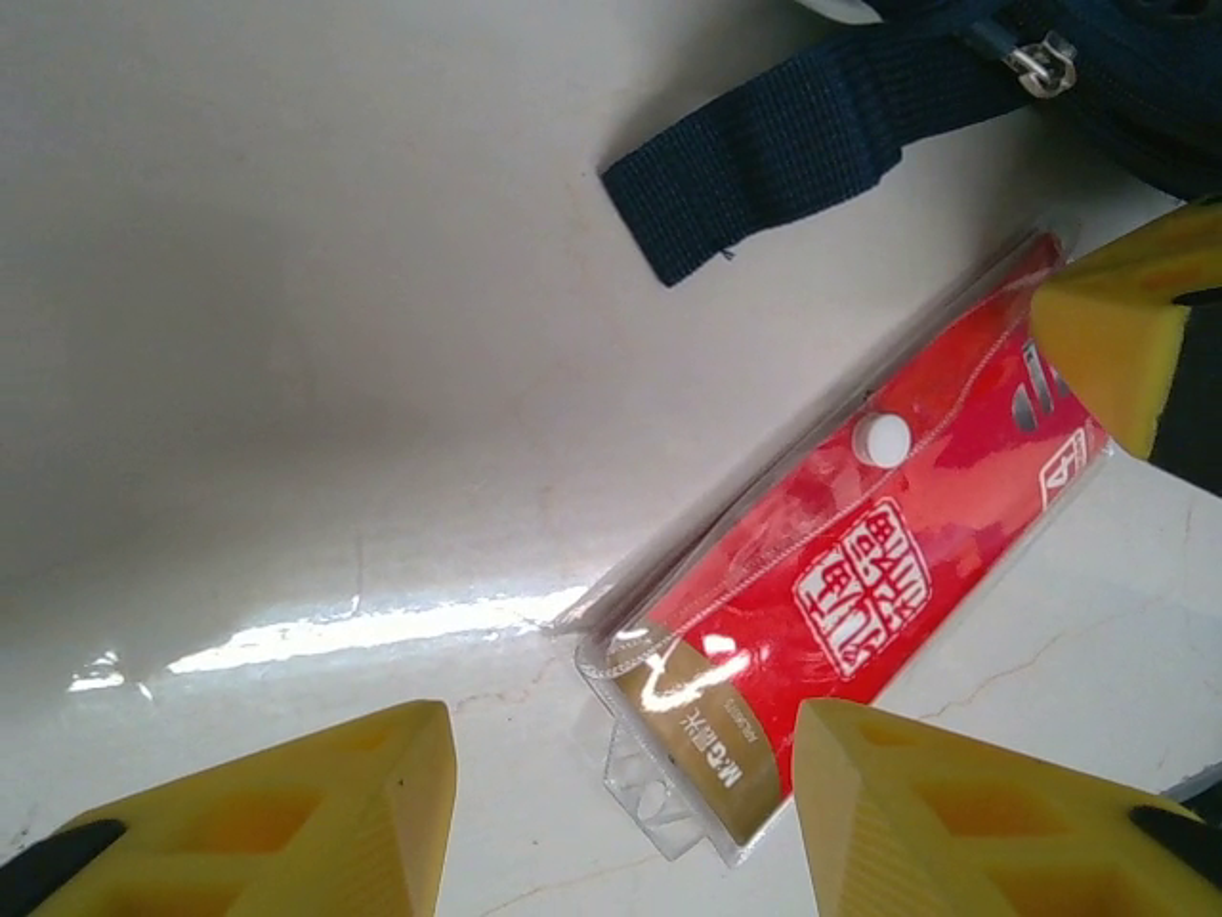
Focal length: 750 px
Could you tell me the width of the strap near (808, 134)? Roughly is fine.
~26 millimetres
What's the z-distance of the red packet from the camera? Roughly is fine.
~174 millimetres
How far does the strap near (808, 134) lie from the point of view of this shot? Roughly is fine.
~132 millimetres
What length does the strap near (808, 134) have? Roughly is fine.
~74 millimetres
